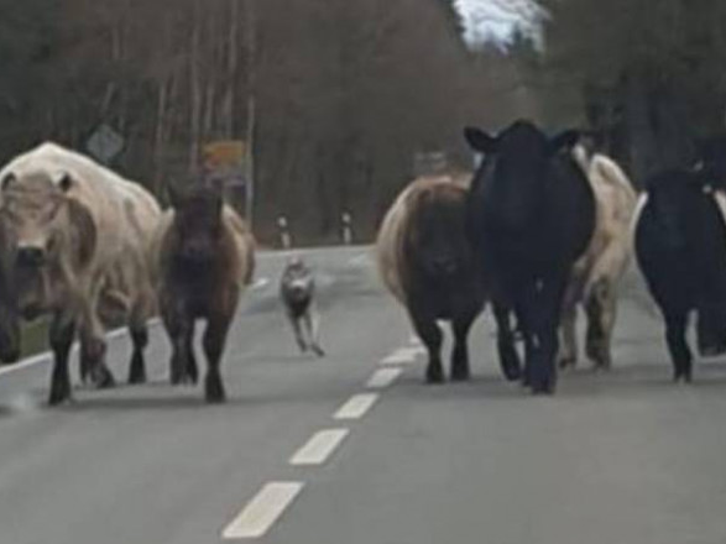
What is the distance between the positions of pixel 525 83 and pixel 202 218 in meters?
41.5

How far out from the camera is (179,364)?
23.8 metres

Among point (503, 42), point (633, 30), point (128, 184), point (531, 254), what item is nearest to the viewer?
point (531, 254)

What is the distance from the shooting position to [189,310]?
22163mm

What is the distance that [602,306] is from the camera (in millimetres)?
24500

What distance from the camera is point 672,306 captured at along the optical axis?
23253mm

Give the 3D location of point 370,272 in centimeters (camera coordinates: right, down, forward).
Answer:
(15, 1, 5932)

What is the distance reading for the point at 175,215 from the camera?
22271 millimetres

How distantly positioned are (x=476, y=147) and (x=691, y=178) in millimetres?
2363

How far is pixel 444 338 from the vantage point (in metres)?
28.2

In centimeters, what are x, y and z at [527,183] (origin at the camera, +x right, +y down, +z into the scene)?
(121, -65, 2212)

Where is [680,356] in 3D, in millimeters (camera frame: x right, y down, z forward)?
(2422, 646, 22988)

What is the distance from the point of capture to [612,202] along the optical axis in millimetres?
24923

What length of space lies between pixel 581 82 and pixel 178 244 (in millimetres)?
36159

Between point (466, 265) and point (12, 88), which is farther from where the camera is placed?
point (12, 88)

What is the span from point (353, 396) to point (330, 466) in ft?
19.1

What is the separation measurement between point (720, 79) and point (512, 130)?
3014 centimetres

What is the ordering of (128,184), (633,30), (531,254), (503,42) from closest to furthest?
(531,254) → (128,184) → (633,30) → (503,42)

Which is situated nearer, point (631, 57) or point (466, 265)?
point (466, 265)

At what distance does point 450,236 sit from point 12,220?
149 inches

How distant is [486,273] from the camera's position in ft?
73.9

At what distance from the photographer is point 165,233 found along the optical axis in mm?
22583

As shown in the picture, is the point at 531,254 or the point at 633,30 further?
the point at 633,30
